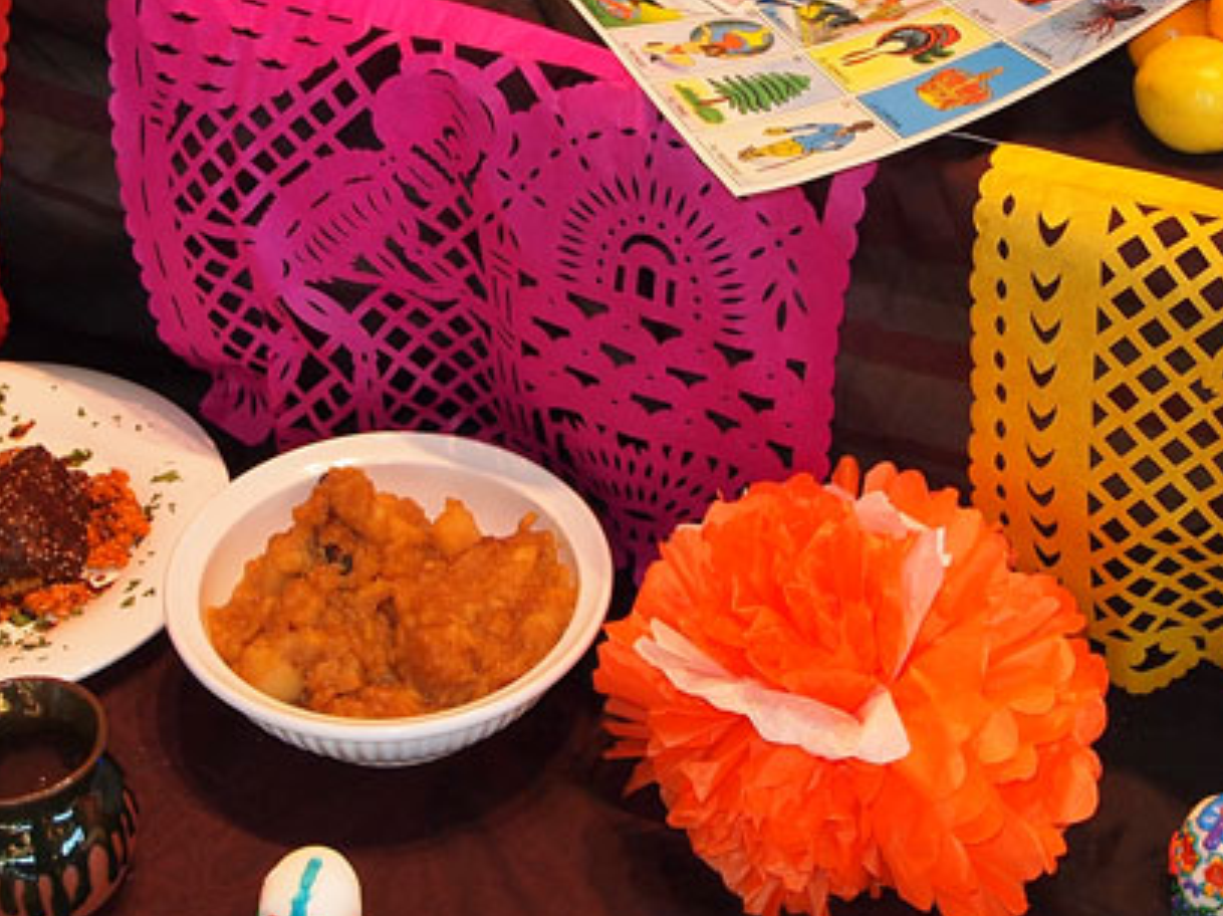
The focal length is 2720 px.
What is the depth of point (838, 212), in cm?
122.1
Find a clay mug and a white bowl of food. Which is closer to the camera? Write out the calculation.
Clay mug: at (25, 803), depth ≈ 116.7 cm
White bowl of food: at (387, 595), depth ≈ 129.8 cm
Depths: 116.7 < 129.8
Answer: clay mug
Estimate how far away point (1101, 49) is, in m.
1.228
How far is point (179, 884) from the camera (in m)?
1.224
